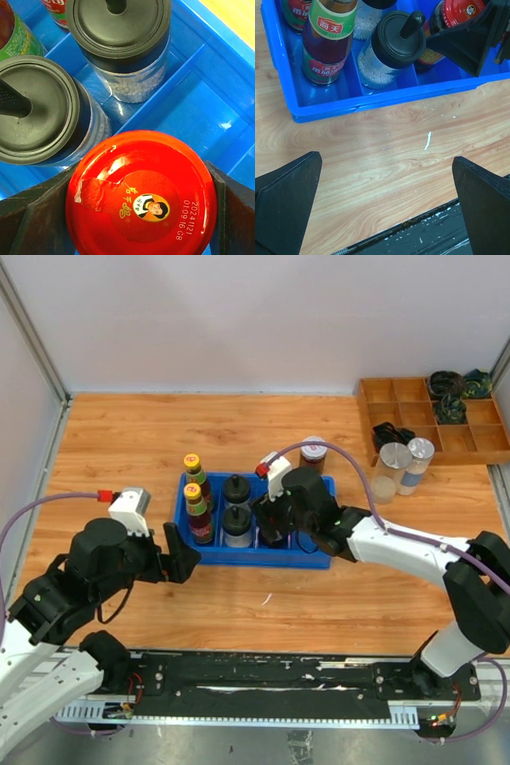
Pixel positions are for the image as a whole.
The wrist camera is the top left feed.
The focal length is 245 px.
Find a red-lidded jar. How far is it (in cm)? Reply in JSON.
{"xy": [140, 202], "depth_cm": 10.0}
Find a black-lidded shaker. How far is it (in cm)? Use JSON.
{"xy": [23, 111], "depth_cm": 12.3}
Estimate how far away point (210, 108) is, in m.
0.25
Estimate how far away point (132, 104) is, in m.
0.25
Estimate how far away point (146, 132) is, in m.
0.10
